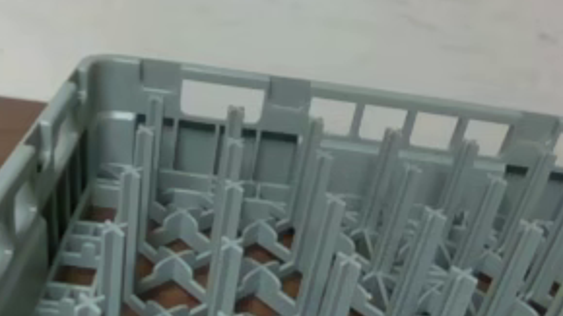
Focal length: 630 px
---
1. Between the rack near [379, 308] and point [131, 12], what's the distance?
35.3 cm
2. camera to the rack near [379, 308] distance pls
38.2 cm
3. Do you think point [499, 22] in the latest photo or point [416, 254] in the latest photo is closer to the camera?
Point [416, 254] in the latest photo
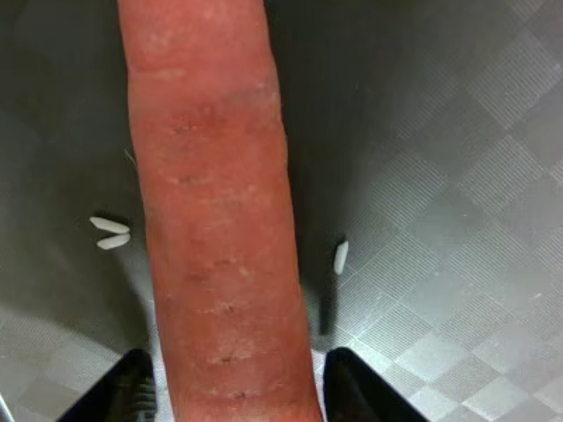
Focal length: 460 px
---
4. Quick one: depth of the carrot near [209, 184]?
6.2 cm
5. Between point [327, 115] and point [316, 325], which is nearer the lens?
Point [327, 115]
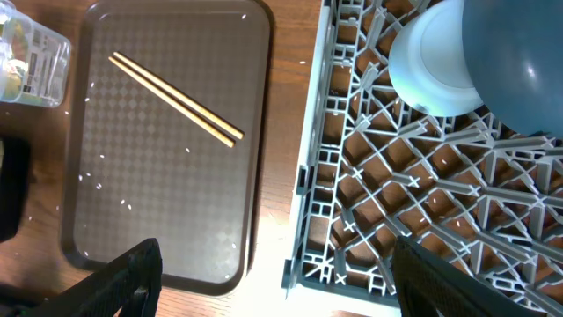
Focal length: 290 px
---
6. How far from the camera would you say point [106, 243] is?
43.1 cm
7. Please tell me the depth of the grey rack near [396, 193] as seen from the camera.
35.6 cm
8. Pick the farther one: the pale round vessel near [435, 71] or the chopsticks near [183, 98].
The chopsticks
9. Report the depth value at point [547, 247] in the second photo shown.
9.6 cm
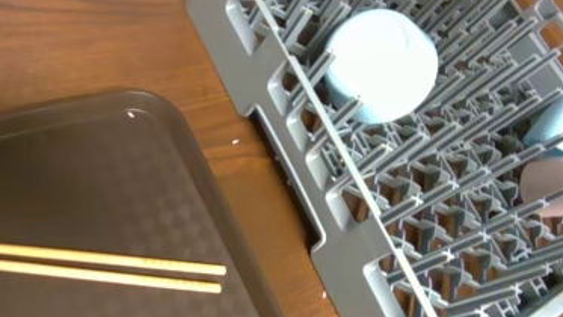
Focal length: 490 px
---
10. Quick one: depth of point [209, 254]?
42.1 cm
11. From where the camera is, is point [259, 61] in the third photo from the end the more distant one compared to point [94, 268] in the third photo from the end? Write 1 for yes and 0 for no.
0
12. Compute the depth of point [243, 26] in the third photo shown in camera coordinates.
39.7 cm
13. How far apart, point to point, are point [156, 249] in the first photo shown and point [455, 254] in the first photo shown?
19.9 cm
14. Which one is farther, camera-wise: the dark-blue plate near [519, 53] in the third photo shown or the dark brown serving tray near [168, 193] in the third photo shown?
The dark brown serving tray
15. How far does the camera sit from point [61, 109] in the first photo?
35.9 cm
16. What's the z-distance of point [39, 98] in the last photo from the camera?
42.3 cm
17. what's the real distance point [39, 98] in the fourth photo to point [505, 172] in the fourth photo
54.1 cm
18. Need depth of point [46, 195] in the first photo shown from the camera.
33.4 cm
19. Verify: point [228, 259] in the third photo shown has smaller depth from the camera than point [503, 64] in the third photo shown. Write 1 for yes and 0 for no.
0
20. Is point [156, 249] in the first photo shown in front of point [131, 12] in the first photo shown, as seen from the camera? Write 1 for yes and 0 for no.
1
